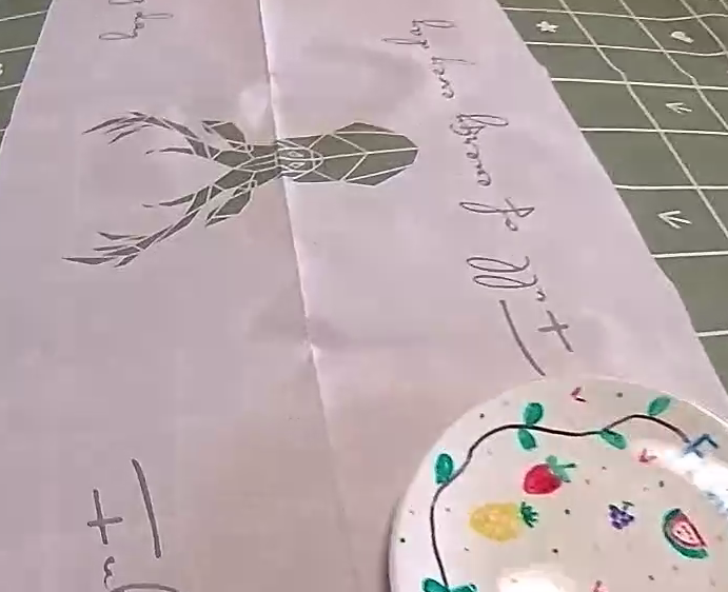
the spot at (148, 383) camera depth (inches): 10.9
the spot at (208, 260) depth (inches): 12.6
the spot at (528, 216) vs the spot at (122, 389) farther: spot at (528, 216)
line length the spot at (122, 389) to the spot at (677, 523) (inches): 7.9
